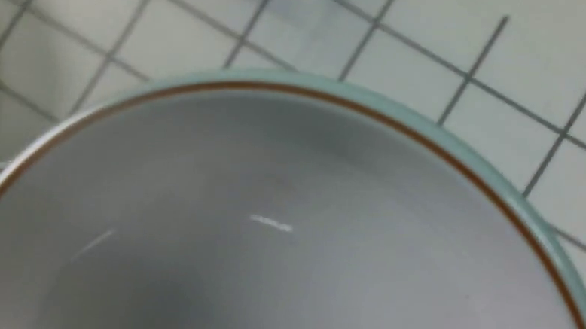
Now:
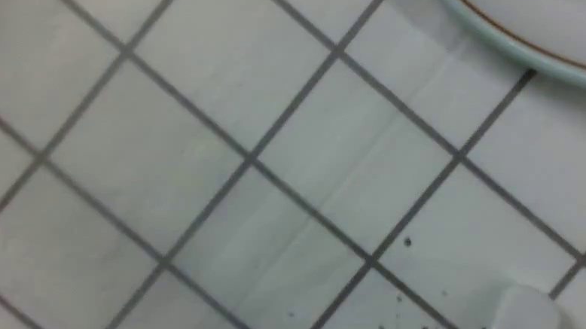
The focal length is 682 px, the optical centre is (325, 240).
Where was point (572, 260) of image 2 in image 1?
out of view
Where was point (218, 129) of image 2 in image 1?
out of view
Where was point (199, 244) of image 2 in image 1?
out of view
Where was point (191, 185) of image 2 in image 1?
out of view
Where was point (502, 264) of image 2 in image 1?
out of view
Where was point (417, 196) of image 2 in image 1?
out of view
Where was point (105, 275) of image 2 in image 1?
out of view
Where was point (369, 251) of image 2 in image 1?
out of view
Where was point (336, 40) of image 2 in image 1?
out of view
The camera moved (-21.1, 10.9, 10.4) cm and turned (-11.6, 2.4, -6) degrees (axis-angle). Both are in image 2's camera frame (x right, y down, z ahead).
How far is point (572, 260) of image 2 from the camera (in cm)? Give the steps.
In image 1: out of view, so can't triangulate
Estimated depth ≈ 20.4 cm
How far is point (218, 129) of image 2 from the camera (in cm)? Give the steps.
In image 1: out of view, so can't triangulate
Estimated depth ≈ 20.4 cm
